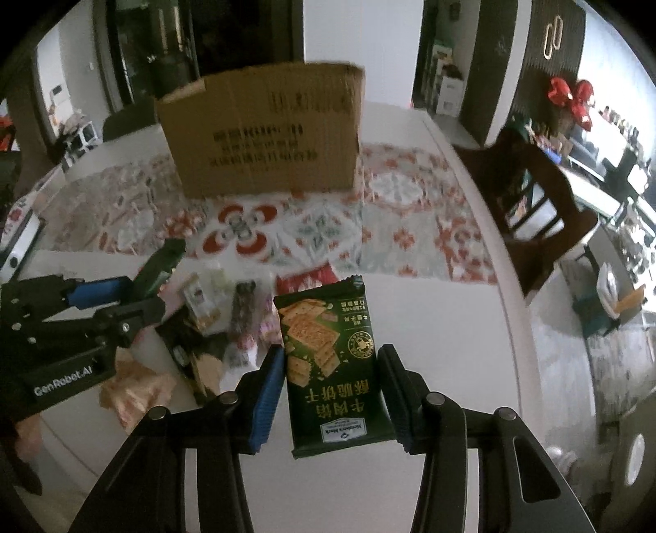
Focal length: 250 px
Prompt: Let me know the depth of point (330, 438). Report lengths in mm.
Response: That's 91 millimetres.

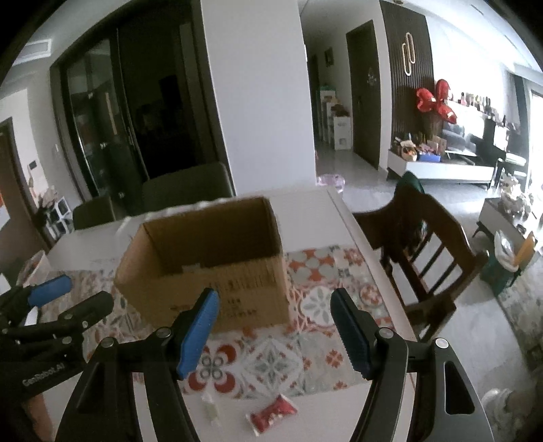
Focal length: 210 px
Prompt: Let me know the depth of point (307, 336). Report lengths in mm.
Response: That's 285 millimetres.

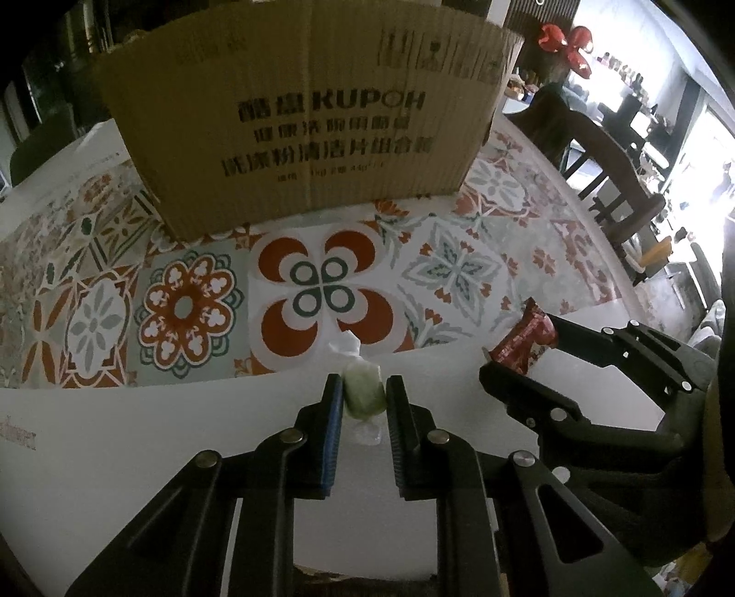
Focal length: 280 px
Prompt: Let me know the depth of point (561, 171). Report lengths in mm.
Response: That's 467 millimetres.

